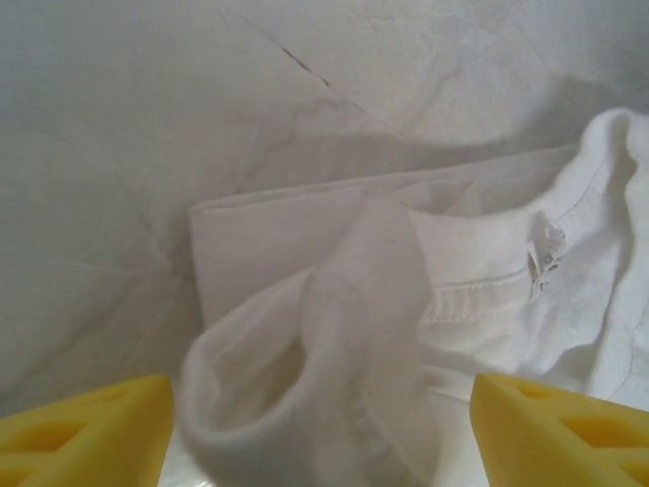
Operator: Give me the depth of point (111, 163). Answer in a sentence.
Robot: Point (111, 163) sits 91 millimeters from the camera.
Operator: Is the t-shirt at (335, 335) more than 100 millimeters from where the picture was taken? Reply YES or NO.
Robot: NO
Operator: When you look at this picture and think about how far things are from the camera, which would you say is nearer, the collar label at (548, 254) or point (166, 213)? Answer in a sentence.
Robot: Between the collar label at (548, 254) and point (166, 213), the one more in the foreground is point (166, 213).
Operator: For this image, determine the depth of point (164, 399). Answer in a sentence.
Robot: From the viewpoint of this photo, point (164, 399) is 89 millimeters away.
